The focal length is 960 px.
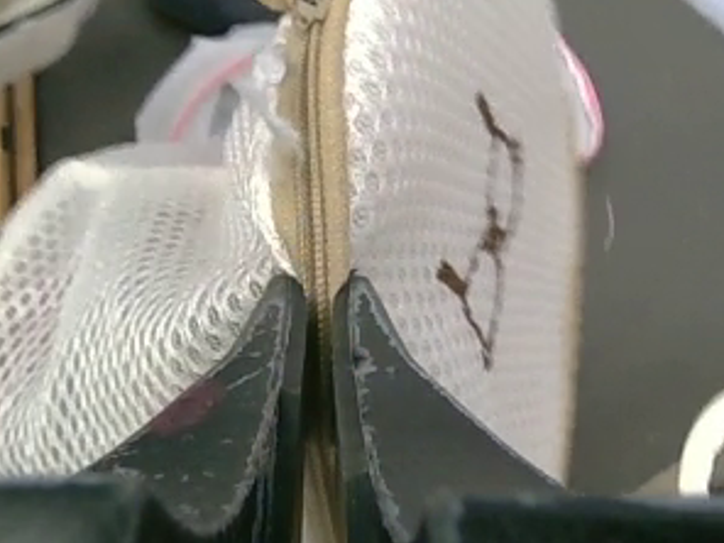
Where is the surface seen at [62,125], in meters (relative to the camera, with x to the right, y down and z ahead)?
(-0.166, -0.081, 0.521)

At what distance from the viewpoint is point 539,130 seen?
22.4 centimetres

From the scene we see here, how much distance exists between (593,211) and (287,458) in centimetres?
51.3

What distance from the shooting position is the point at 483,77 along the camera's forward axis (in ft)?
0.64

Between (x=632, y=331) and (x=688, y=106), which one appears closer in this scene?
(x=632, y=331)

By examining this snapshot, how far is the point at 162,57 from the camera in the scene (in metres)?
0.56

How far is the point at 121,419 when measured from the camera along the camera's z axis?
0.18m

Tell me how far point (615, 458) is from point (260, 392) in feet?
1.42

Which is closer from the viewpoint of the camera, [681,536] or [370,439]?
[681,536]

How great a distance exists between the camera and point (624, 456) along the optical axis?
50.4 centimetres

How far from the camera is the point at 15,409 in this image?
0.685 ft

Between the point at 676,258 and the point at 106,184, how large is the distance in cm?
41.3

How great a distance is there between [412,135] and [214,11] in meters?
0.39

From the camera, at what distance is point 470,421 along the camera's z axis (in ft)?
0.31

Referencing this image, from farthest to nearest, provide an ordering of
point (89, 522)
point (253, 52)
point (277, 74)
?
point (253, 52) → point (277, 74) → point (89, 522)

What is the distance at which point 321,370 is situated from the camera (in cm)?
10.6

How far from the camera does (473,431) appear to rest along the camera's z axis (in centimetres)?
9.1

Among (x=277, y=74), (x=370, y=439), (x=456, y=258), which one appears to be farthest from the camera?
(x=456, y=258)

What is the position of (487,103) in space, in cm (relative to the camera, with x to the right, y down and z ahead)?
(2.6, -3.5, 19.5)

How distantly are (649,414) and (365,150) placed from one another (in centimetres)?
41.2

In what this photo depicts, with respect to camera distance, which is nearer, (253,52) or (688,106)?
(253,52)

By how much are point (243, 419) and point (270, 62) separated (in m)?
0.07

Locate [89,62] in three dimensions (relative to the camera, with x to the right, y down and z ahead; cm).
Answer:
(-15.8, -12.1, 54.4)
